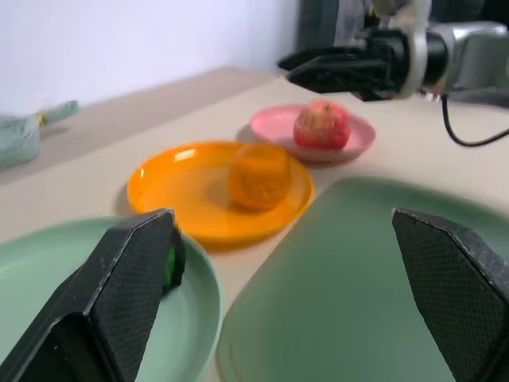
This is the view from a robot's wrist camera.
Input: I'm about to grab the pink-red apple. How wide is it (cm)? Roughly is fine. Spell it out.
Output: eight centimetres
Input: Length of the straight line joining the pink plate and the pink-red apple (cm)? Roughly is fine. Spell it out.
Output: thirteen centimetres
